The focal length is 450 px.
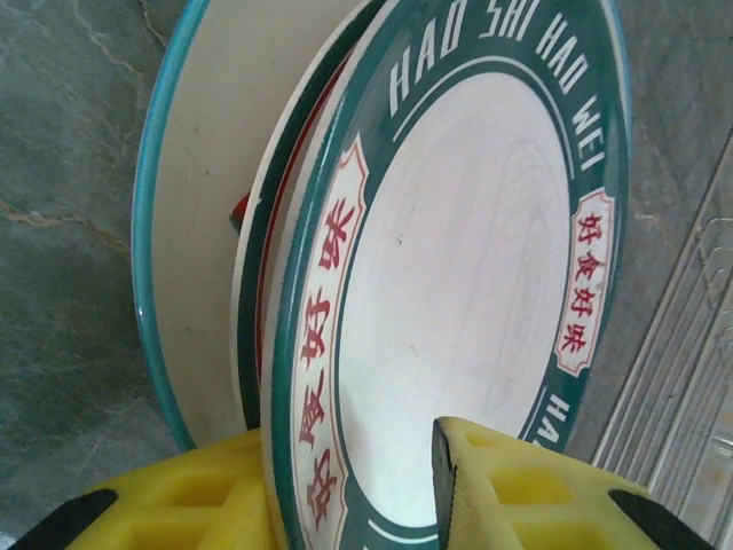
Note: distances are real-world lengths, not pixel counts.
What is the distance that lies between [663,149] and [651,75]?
54mm

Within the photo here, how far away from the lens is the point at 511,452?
0.075m

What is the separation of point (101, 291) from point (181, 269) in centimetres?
1.9

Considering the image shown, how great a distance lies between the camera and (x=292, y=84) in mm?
103

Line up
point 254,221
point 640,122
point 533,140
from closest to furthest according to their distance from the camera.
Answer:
1. point 254,221
2. point 533,140
3. point 640,122

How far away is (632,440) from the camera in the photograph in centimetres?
35.5

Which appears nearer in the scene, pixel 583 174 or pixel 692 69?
pixel 583 174

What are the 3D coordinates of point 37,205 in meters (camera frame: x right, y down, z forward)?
(-0.061, -0.013, 0.084)

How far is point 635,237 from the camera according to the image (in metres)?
0.274

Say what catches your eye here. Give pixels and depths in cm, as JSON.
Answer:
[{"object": "teal-rimmed plate", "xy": [188, 252], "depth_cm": 9.1}]

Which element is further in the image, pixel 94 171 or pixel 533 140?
pixel 533 140

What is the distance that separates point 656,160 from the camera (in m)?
0.273

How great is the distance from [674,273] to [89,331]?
1.253 feet

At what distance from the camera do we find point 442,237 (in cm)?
13.0

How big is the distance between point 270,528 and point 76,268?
63 mm

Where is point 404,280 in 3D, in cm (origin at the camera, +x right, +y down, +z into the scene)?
(1.2, 0.1, 12.2)

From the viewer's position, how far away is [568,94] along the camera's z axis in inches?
5.80

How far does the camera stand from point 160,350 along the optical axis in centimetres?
8.2
